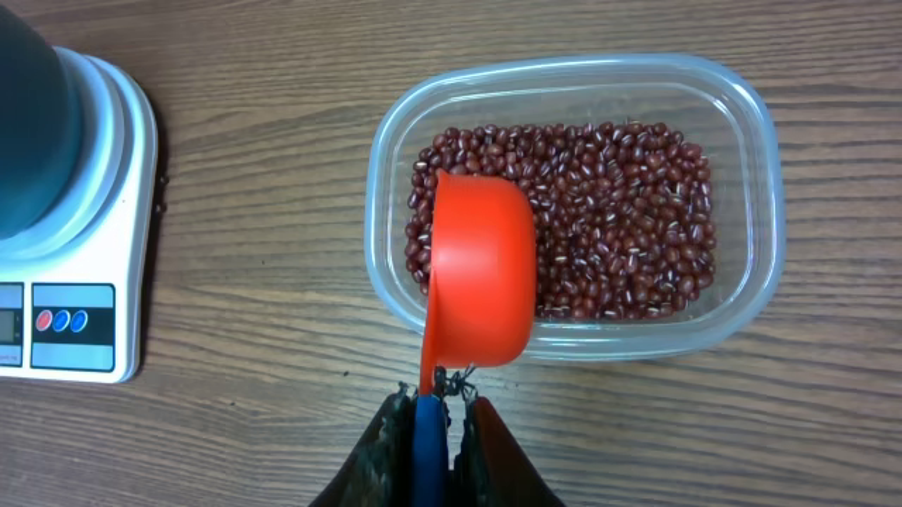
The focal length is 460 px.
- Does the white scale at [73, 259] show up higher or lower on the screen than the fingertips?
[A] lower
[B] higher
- B
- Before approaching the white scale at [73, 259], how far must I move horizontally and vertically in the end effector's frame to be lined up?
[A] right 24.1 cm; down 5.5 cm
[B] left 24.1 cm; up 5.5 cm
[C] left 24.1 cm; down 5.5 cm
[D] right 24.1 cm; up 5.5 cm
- C
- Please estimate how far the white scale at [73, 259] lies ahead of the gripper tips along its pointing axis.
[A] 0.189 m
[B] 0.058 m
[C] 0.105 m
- A
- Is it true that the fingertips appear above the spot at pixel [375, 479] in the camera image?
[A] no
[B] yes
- B
